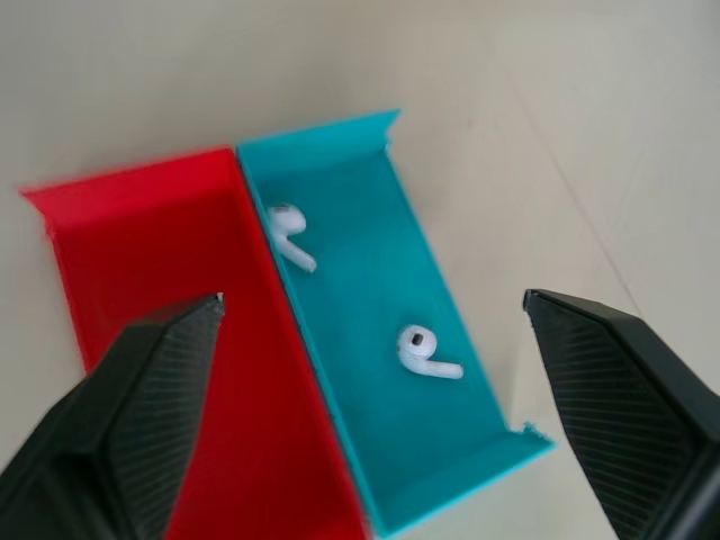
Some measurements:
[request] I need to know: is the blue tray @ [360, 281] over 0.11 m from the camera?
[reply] Yes
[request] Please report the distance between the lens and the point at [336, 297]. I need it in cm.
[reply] 25
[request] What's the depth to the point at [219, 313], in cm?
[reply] 10
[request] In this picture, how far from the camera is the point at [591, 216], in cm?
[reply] 32
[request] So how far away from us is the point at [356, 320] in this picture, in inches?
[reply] 10
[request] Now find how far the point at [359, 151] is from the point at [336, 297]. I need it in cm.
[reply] 9
